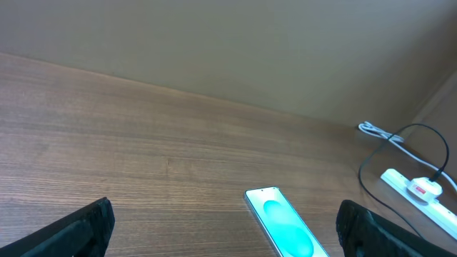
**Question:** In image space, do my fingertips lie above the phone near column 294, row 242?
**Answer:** yes

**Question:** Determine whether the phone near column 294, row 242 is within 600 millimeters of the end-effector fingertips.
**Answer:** yes

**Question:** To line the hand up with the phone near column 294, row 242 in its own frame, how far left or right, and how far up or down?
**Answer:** right 89 millimeters, down 200 millimeters

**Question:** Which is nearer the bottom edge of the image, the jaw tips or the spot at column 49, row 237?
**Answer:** the spot at column 49, row 237

